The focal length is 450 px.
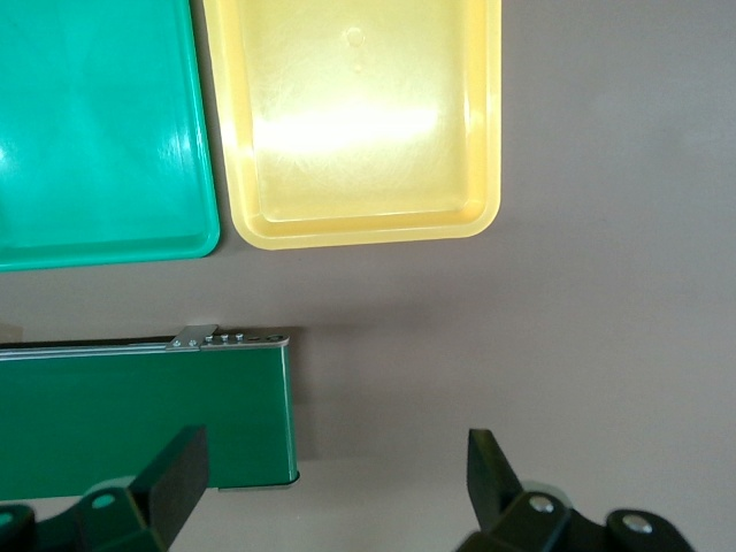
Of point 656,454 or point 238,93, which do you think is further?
point 656,454

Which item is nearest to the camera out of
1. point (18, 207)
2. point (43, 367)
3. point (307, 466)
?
point (43, 367)

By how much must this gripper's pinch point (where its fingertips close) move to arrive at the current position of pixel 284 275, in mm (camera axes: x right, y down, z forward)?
(-81, -62, 309)

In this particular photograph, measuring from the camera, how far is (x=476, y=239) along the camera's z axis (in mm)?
473

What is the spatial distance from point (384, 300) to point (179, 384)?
0.724ft

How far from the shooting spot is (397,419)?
51.6 cm

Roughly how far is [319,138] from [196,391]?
0.275 meters

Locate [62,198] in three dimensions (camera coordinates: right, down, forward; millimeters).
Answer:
(-311, -80, 445)

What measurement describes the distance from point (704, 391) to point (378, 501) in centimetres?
41.4

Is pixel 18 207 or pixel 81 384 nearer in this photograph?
pixel 81 384

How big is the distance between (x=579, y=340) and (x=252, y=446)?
1.227ft

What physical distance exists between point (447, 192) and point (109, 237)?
1.155 ft

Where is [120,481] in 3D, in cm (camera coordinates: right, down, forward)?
(-24.9, 20.2, 43.8)

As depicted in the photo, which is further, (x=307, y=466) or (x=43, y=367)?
(x=307, y=466)

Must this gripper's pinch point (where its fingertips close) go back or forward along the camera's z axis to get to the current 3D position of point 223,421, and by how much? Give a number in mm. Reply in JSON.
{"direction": "forward", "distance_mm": 272}

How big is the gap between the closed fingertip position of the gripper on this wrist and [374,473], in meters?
0.407

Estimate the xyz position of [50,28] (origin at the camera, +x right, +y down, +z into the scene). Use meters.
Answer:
(-0.298, -0.232, 0.411)

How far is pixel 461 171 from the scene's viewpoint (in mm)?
457

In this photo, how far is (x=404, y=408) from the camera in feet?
1.687

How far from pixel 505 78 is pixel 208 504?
0.580m

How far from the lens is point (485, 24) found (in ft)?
1.335

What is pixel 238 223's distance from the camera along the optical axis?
437 mm

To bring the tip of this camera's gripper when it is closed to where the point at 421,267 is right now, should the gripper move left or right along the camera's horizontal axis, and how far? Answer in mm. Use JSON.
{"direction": "right", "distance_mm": 65}

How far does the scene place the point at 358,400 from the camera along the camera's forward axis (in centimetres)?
50.9

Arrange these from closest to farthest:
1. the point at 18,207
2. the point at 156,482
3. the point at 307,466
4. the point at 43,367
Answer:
the point at 156,482 < the point at 43,367 < the point at 18,207 < the point at 307,466

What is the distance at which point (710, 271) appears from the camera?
0.494 metres

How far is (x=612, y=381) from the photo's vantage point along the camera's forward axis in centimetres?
51.9
